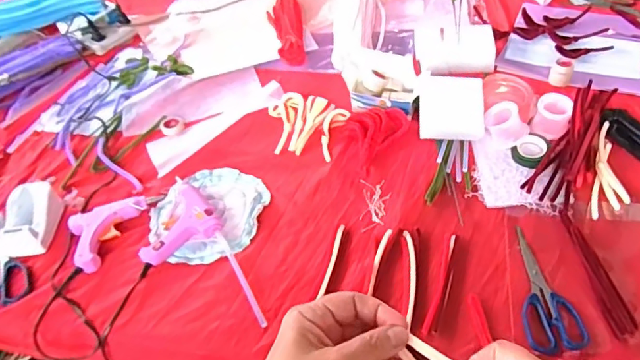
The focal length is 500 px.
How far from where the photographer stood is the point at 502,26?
98.4cm

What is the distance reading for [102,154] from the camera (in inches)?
34.13

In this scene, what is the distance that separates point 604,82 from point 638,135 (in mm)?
132

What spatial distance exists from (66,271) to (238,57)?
48.7 centimetres

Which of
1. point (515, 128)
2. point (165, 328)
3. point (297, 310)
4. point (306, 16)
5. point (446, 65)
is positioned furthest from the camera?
point (306, 16)

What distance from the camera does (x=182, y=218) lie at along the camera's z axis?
2.376 ft

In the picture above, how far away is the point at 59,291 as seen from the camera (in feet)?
2.242

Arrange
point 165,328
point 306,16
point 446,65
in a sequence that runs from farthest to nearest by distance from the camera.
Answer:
1. point 306,16
2. point 446,65
3. point 165,328

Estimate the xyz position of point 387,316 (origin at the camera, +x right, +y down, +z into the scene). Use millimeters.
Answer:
(49, 98, 355)

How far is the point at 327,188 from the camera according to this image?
76.1 cm

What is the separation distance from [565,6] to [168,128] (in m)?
0.854

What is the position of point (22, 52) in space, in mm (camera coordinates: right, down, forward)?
(-561, -245, 1058)

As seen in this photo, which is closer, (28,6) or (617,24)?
(617,24)

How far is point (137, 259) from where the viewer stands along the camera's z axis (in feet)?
2.276

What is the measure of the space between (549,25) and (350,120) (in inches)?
19.82

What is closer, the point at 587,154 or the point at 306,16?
the point at 587,154

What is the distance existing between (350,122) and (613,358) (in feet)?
1.615

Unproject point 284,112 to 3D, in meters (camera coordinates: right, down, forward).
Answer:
(-0.053, -0.111, 0.843)

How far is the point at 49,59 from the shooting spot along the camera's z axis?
104.0 cm

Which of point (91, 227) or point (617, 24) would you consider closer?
point (91, 227)

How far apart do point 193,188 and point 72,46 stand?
483 mm

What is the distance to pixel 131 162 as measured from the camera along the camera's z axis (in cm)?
84.9

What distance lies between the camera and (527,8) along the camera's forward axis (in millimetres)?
982
